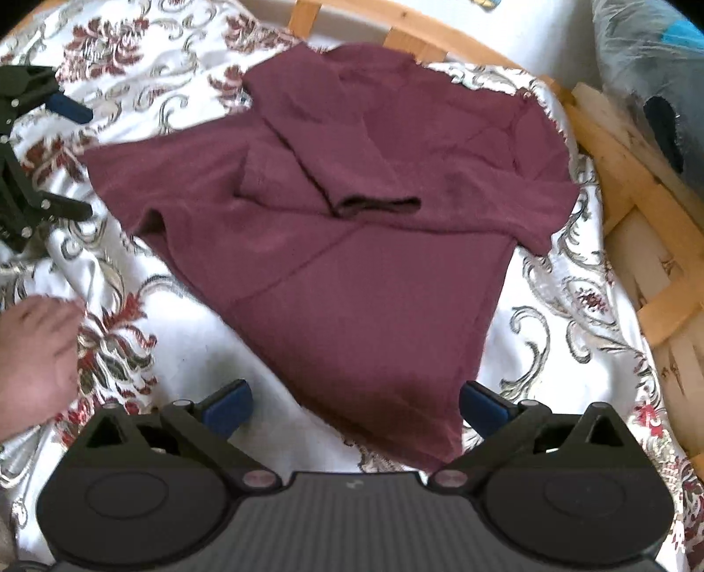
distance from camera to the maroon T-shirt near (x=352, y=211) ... 258 millimetres
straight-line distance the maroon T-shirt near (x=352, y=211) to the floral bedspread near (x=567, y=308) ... 197 millimetres
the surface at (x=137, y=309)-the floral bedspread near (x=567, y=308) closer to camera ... the surface at (x=137, y=309)
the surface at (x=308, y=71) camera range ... 355 millimetres
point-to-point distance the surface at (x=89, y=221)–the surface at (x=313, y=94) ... 294 millimetres
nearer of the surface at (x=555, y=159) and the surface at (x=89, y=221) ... the surface at (x=89, y=221)
